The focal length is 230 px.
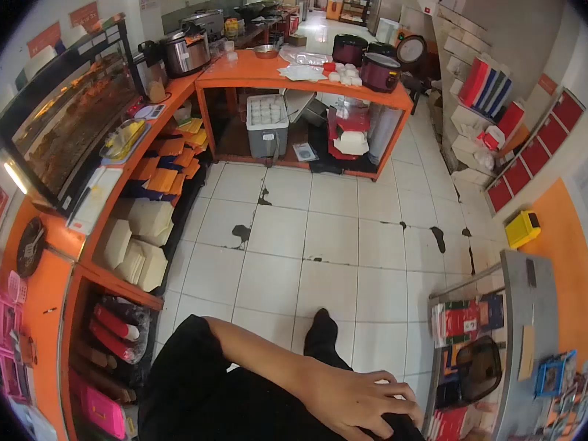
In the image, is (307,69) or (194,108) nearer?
(307,69)

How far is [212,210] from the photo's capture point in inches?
68.89

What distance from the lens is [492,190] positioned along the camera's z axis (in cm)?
199.5

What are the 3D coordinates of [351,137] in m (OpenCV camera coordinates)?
(0.462, -0.679, 1.701)

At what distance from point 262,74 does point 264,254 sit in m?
1.267

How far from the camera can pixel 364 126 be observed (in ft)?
5.485

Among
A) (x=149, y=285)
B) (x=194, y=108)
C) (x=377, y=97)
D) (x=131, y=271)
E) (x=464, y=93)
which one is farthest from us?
(x=464, y=93)

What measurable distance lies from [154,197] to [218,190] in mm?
596

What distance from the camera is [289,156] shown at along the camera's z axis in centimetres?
196.6

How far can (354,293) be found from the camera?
145.5 cm

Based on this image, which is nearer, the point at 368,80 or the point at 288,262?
the point at 368,80

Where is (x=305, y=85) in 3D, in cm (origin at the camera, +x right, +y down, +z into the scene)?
(6.8, -85.5, 124.7)

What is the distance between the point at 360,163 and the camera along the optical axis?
1852mm

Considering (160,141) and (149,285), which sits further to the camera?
(160,141)

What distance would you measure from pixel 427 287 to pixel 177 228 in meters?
1.983

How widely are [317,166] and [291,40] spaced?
12.155 ft

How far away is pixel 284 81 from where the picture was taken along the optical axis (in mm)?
1256

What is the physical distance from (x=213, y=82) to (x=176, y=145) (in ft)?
1.733

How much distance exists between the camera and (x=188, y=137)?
1563 mm

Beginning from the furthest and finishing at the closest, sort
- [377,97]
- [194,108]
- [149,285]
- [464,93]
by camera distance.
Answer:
[464,93] > [194,108] > [377,97] > [149,285]

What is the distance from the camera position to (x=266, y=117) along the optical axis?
1.842m

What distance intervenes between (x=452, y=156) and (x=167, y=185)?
2.949m

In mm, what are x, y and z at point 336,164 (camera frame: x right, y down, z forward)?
(367, -489, 1904)
